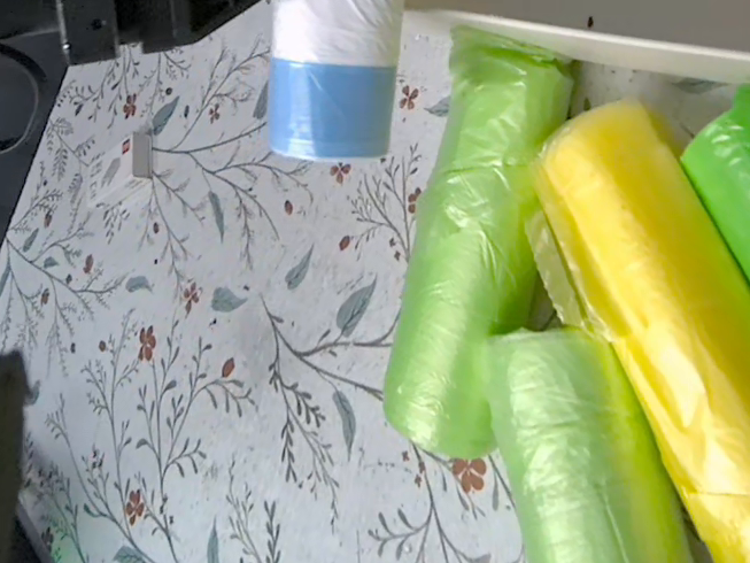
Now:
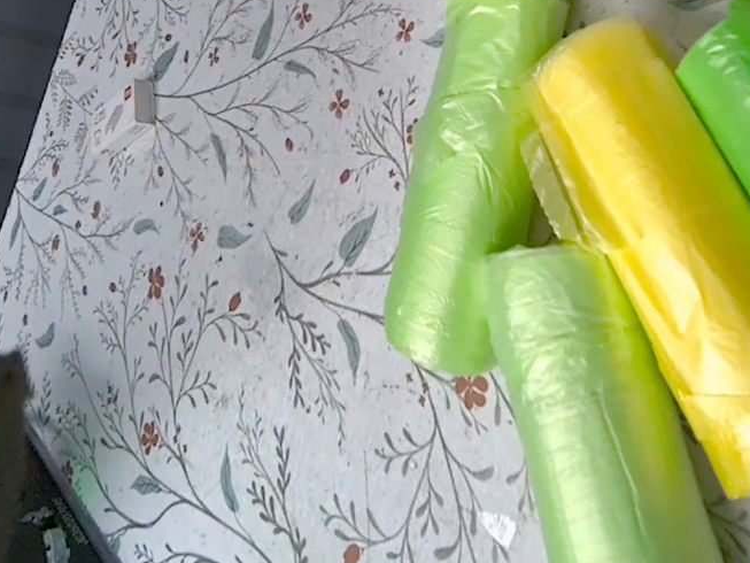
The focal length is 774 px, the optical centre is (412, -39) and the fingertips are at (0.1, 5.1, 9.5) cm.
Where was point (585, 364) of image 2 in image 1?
[587, 455]
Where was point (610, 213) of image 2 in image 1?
[614, 299]
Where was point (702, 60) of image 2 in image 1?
[707, 149]
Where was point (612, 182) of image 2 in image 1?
[617, 268]
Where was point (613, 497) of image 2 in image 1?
out of view
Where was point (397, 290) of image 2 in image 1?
[397, 367]
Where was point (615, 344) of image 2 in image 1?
[617, 434]
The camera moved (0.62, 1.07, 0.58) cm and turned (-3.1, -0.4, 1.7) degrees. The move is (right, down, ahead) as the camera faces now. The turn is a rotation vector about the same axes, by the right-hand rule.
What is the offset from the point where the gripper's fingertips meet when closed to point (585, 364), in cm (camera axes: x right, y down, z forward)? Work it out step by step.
In image 1: (587, 455)
Lens distortion: small, but non-square pixels can throw off triangulation
Depth by eye ~ 23.8 cm
Right of the camera ~ 5.3 cm
Down from the camera ~ 11.6 cm
From the fingertips = (right, down, depth) - fingertips = (5.3, 11.6, 23.8) - (0.1, 5.1, 9.5) = (5.2, 6.5, 14.3) cm
If I closed now, would that point be between the fingertips? no
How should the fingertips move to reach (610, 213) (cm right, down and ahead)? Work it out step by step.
In image 1: (614, 299)
Lens distortion: small, but non-square pixels can throw off triangulation
Depth by eye ~ 24.6 cm
Right of the camera ~ 6.3 cm
Down from the camera ~ 7.5 cm
From the fingertips = (right, down, depth) - fingertips = (6.3, 7.5, 24.6) - (0.1, 5.1, 9.5) = (6.2, 2.4, 15.1) cm
If I closed now, would that point be between the fingertips? no
